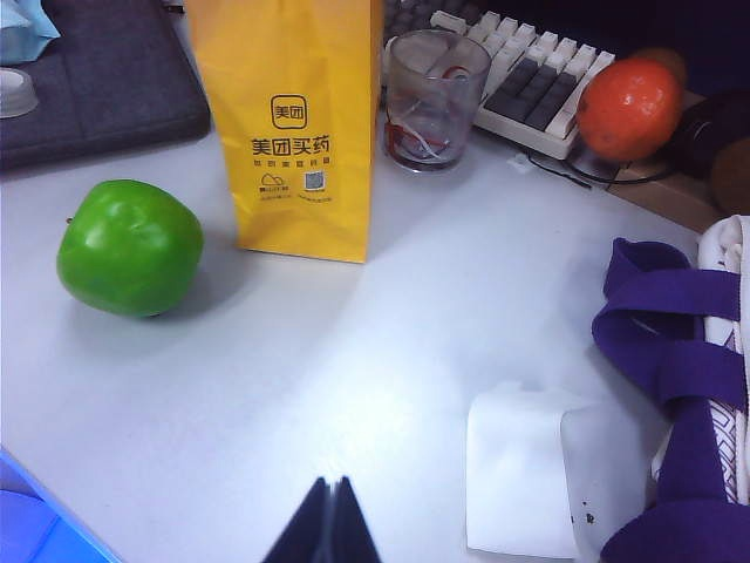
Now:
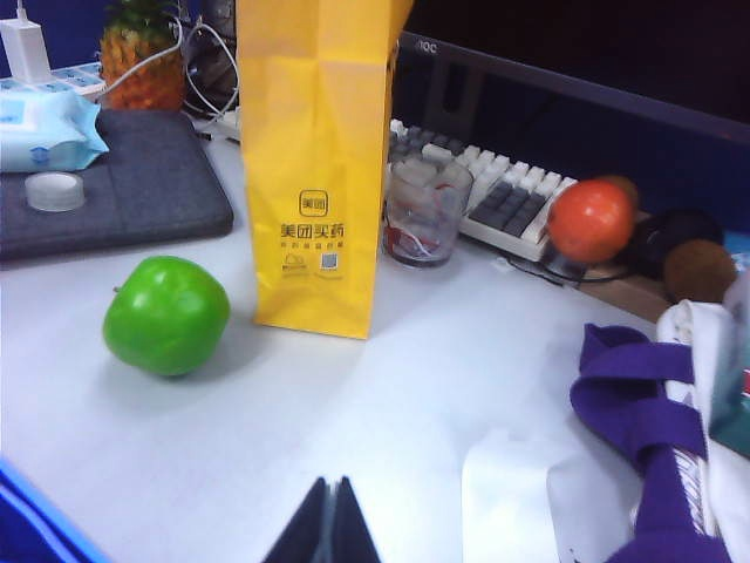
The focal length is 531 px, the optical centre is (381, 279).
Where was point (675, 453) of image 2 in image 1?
[711, 405]
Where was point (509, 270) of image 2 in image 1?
[529, 170]
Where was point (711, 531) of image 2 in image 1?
[744, 498]
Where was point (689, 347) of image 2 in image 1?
[737, 275]
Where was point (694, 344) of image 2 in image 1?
[743, 270]
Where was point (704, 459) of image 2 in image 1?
[744, 413]
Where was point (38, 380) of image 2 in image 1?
[0, 324]
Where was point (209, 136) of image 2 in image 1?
[180, 9]
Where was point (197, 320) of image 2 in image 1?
[163, 259]
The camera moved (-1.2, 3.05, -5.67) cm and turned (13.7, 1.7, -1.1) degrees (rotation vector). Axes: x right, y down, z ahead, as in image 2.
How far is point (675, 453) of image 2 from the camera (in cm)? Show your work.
Match in image 1: (711, 405)
Lens distortion: small
Corrected for the turn = (711, 405) rotated by (-13.7, -1.7, 1.1) degrees = (715, 553)
Disparity in y = 553 - 453 = 100 px
Pixels from centre = 553 - 279 = 274 px
Depth = (focal length × move down - pixels from centre × move ahead) / disparity = (531 × 3.05 - 274 × (-5.67)) / 100 = (1619.55 - (-1553.58)) / 100 = 3173.13 / 100 = 31.7 cm
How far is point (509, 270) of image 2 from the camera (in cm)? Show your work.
Match in image 1: (529, 170)
Lens distortion: small
Corrected for the turn = (529, 170) rotated by (-13.7, -1.7, 1.1) degrees = (510, 301)
Disparity in y = 301 - 270 = 31 px
Pixels from centre = 301 - 279 = 22 px
Depth = (focal length × move down - pixels from centre × move ahead) / disparity = (531 × 3.05 - 22 × (-5.67)) / 31 = (1619.55 - (-124.74)) / 31 = 1744.29 / 31 = 56.3 cm
